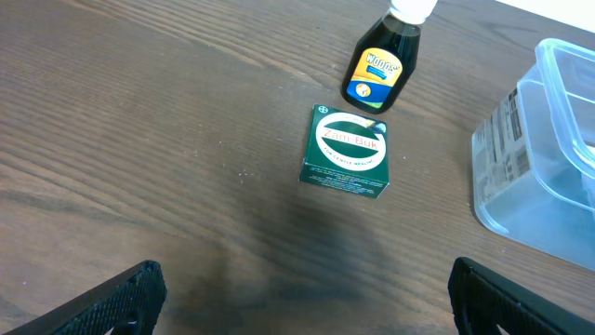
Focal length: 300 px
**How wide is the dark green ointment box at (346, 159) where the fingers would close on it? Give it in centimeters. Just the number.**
6

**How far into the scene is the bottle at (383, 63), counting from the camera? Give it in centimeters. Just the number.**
25

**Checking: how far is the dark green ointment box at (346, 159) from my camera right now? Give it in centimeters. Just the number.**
22

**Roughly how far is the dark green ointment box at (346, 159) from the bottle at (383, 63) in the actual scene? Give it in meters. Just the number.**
0.09

